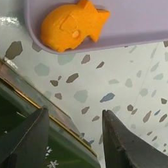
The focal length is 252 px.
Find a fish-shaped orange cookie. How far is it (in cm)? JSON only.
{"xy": [71, 27], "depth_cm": 18.9}
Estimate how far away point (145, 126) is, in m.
0.364
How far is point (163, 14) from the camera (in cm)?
25.9
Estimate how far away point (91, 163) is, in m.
0.214
